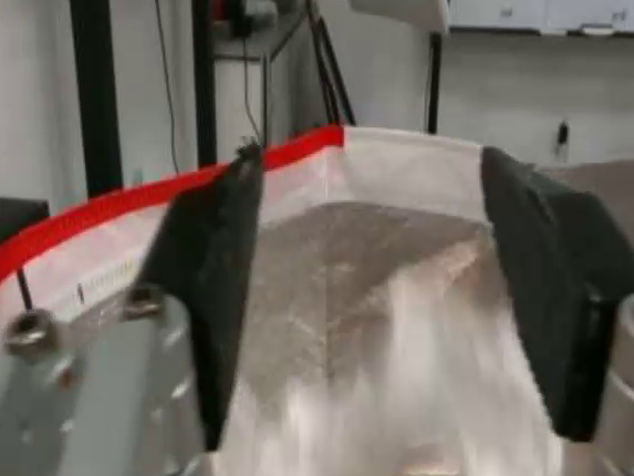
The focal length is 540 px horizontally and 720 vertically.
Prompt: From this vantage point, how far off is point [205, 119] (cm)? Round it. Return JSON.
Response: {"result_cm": 136}

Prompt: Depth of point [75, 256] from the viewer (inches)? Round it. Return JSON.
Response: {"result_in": 9}

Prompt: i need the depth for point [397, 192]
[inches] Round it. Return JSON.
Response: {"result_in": 11}

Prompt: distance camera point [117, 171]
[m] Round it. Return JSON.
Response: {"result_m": 0.86}

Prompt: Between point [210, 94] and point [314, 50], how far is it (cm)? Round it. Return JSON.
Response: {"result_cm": 137}

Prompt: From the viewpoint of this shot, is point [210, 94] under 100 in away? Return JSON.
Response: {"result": true}

